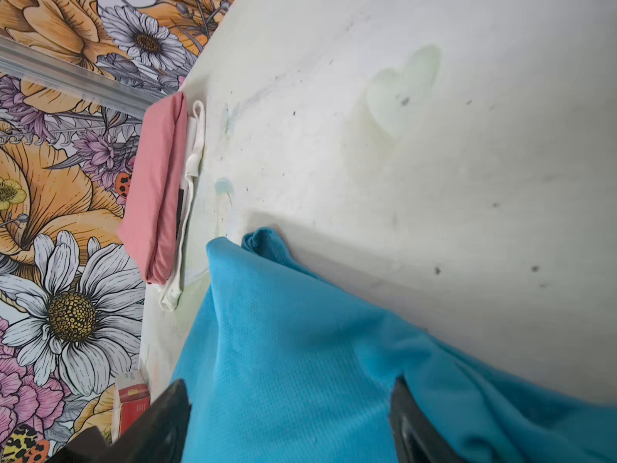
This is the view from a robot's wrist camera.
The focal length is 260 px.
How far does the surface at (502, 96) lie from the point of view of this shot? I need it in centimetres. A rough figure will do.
about 9 cm
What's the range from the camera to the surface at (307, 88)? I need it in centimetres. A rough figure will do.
about 17 cm
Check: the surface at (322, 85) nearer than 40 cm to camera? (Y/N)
Y
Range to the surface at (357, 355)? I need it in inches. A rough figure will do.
about 4 in
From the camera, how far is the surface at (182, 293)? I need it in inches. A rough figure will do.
about 13 in
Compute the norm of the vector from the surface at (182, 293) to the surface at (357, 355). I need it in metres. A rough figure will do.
about 0.30 m
